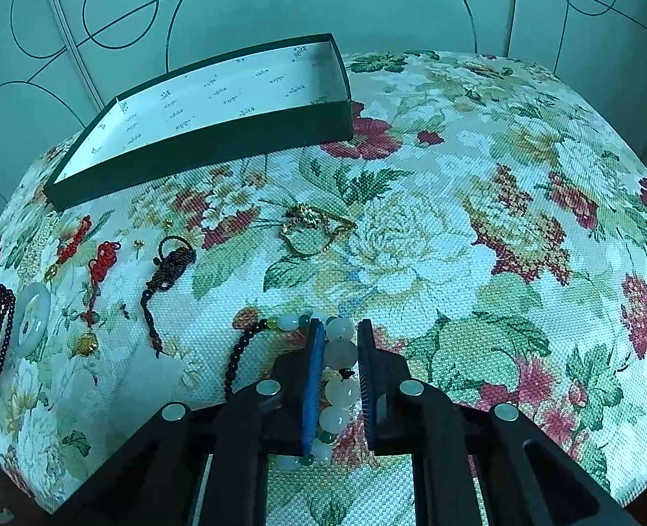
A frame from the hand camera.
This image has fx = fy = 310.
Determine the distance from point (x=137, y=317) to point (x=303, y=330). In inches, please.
4.2 inches.
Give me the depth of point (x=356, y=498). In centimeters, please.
9.8 centimeters.
